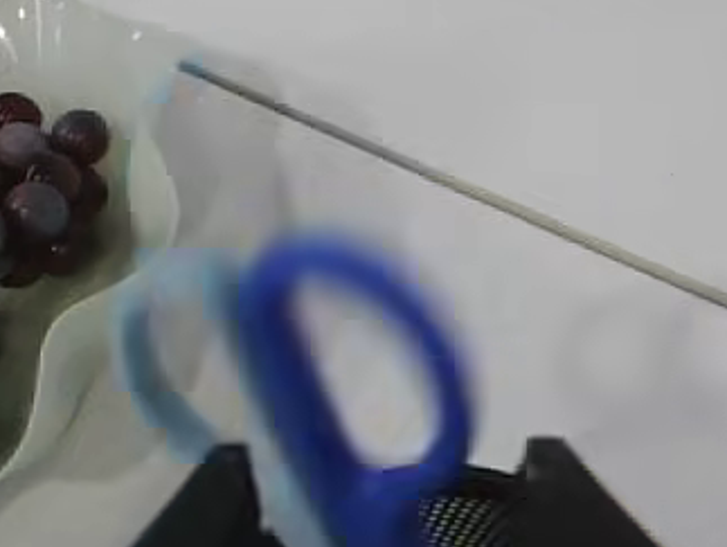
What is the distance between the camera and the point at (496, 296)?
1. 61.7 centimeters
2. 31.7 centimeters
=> 2
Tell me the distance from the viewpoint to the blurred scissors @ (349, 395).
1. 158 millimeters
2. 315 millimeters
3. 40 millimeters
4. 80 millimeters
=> 2
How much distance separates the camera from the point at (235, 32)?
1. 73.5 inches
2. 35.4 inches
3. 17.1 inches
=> 3
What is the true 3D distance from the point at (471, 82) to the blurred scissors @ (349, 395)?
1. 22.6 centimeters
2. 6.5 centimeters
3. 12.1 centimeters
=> 3
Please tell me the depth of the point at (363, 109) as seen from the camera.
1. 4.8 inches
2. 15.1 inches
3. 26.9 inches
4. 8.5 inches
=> 2
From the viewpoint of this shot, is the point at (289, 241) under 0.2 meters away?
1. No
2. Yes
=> 1
